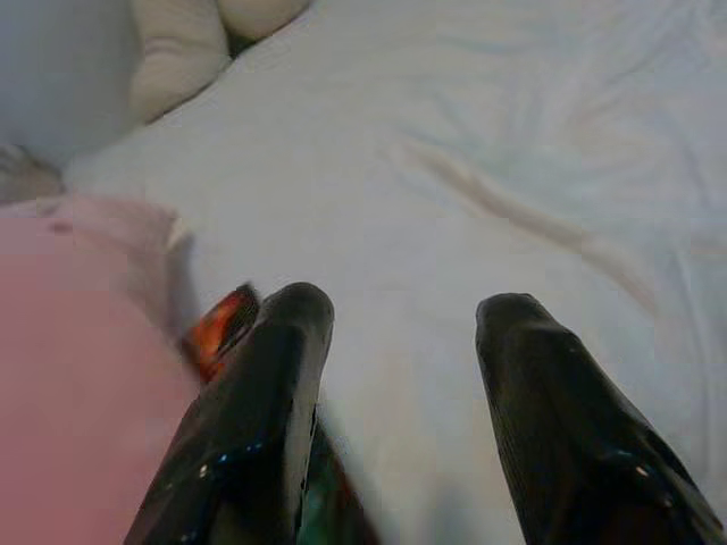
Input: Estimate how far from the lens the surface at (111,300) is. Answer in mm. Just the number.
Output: 212
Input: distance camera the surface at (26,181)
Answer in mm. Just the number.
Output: 897
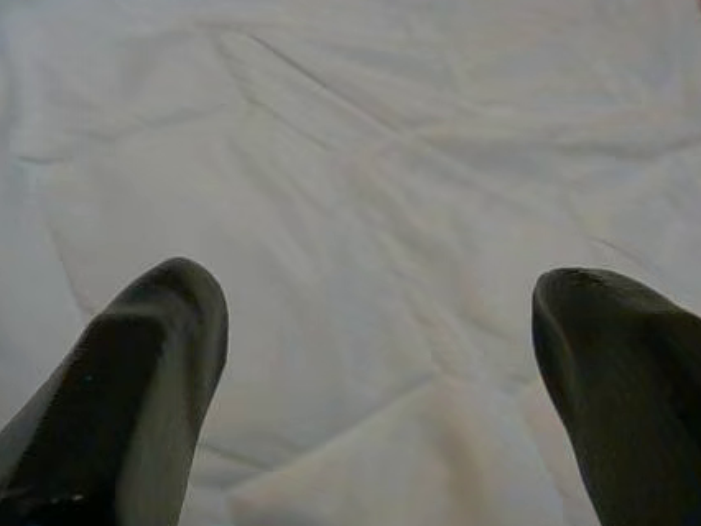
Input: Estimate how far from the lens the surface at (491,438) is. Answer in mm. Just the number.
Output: 238
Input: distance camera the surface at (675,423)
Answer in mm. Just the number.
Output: 68
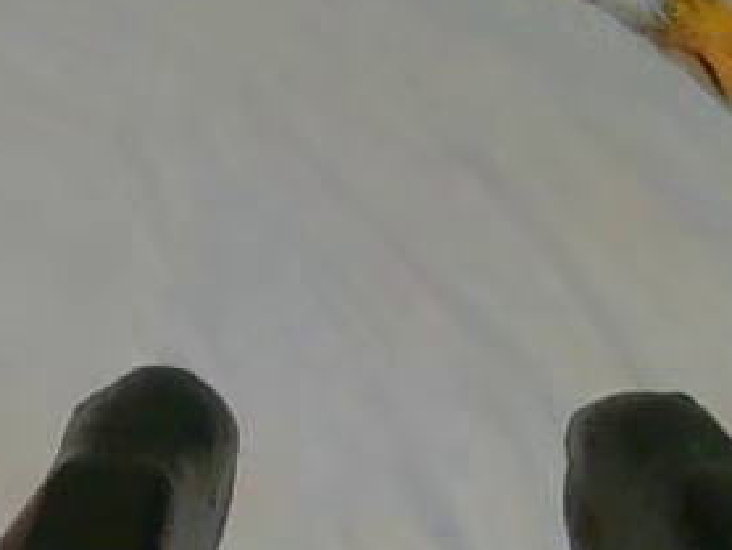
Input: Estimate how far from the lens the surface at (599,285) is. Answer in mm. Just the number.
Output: 468
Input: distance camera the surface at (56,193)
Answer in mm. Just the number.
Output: 414
